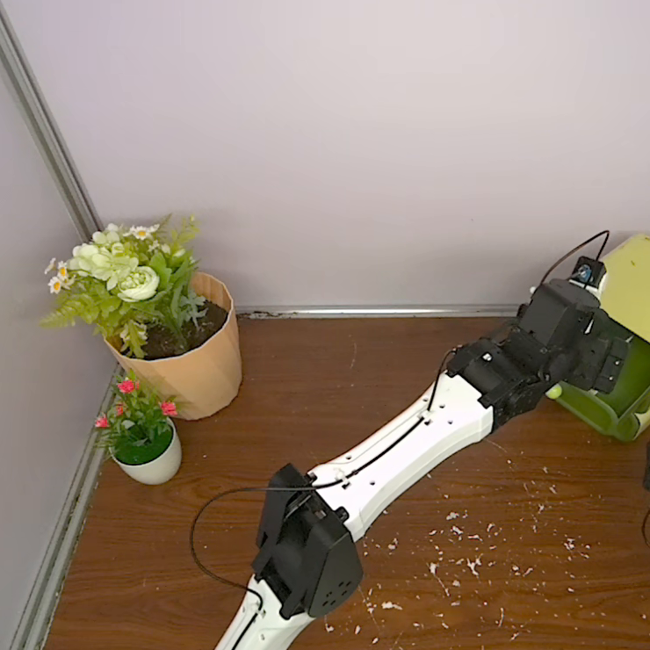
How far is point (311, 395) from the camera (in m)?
1.111
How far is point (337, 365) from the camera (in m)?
1.159
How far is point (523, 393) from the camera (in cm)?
61.6
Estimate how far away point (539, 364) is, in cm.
64.2
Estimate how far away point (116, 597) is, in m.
0.899
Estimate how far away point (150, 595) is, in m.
0.895
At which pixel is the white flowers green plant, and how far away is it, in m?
(138, 285), 0.844 m
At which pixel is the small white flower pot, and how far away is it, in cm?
(160, 468), 94.9 cm
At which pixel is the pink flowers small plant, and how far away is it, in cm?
(138, 428), 95.4 cm
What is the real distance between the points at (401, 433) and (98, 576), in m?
0.601
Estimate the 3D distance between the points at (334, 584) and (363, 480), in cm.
9.7
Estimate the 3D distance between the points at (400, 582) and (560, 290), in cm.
48.4
